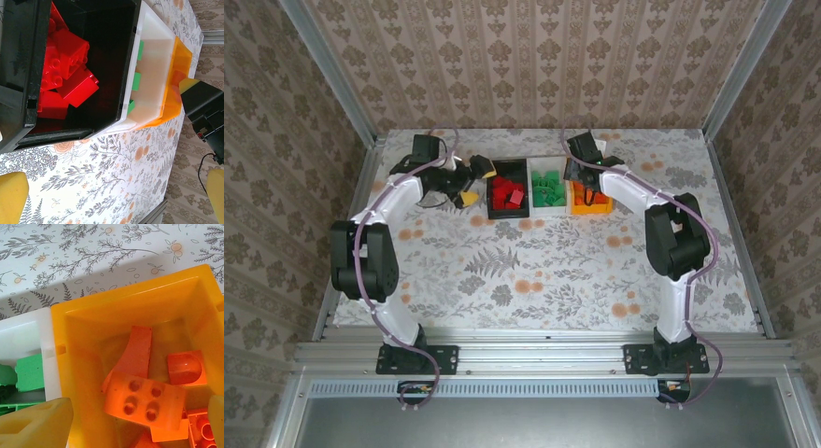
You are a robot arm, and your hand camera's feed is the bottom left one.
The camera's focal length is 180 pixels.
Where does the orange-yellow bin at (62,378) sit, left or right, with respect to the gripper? left
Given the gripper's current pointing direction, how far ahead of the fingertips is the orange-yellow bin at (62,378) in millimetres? 26
